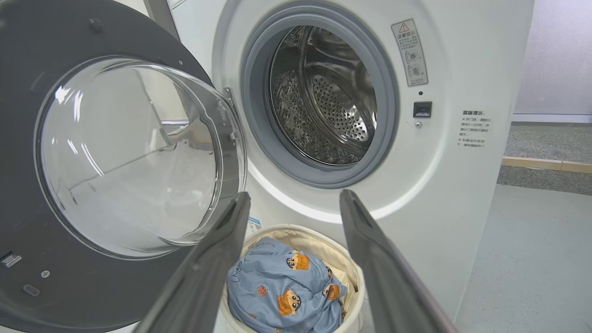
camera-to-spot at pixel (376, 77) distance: 12.7 inches
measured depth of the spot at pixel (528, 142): 32.9 inches
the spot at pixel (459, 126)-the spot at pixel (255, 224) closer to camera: The spot at pixel (459, 126)
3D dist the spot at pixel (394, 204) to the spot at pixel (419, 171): 3.1 inches
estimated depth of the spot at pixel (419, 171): 13.9 inches
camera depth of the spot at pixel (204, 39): 18.6 inches
